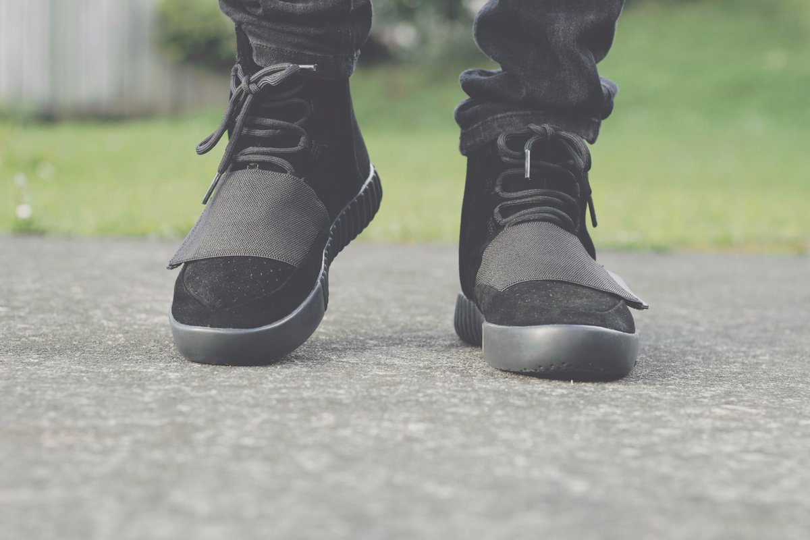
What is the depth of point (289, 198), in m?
1.607
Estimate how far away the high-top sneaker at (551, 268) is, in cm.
160.4
